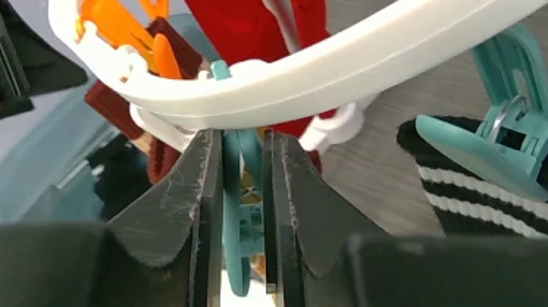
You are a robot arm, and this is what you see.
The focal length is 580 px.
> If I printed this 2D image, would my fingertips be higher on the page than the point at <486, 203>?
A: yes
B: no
A
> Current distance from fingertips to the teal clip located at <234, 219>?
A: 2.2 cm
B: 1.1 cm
A
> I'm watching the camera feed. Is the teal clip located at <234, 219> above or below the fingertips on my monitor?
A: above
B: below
B
